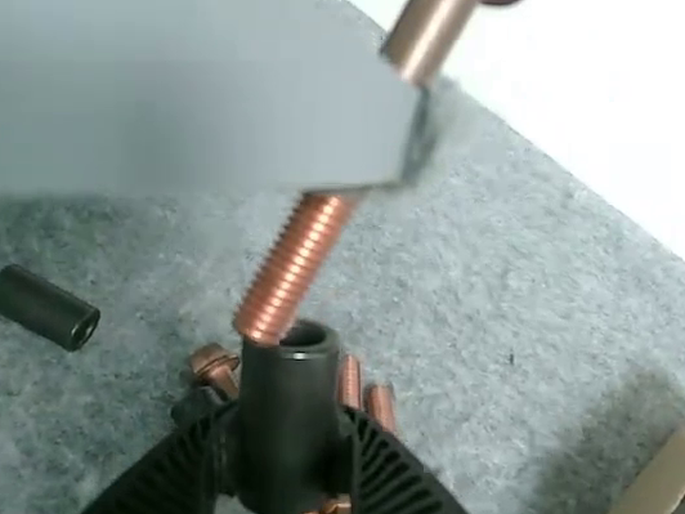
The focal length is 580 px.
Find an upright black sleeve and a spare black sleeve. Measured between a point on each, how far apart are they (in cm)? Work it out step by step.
Upright black sleeve: pixel (289, 411), depth: about 11.2 cm
Spare black sleeve: pixel (44, 309), depth: about 19.5 cm
Difference across the image: about 8.8 cm
Depth difference = 19.5 - 11.2 = 8.3 cm
Distance = sqrt(difference across the image^2 + depth difference^2) = sqrt(8.8^2 + 8.3^2) = 12.1 cm
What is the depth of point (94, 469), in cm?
18.0
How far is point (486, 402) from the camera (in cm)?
25.4
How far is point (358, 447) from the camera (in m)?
0.111
